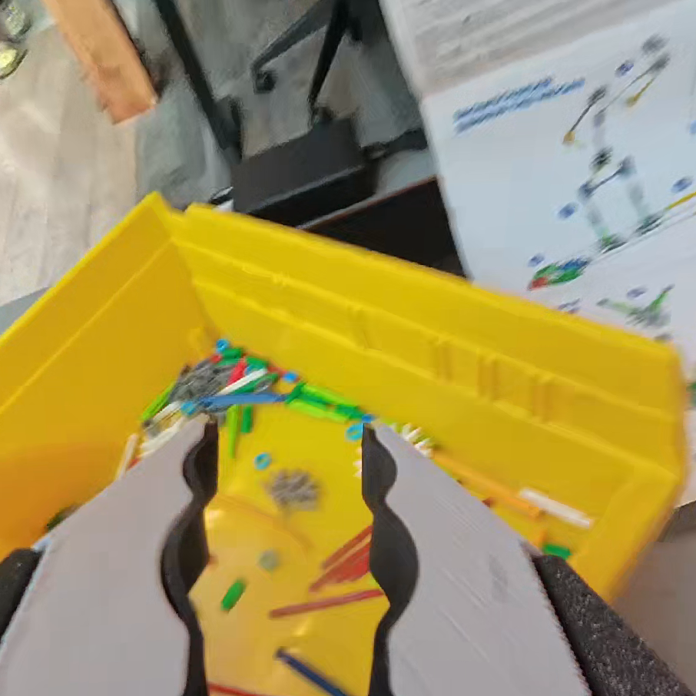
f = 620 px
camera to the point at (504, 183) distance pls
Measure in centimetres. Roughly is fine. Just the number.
40
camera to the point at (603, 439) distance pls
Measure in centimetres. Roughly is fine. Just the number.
24
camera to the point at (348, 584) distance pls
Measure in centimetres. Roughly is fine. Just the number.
27
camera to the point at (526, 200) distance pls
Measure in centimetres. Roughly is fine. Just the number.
40
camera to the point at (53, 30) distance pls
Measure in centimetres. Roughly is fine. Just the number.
340
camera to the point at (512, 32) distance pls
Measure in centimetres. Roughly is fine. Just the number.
33
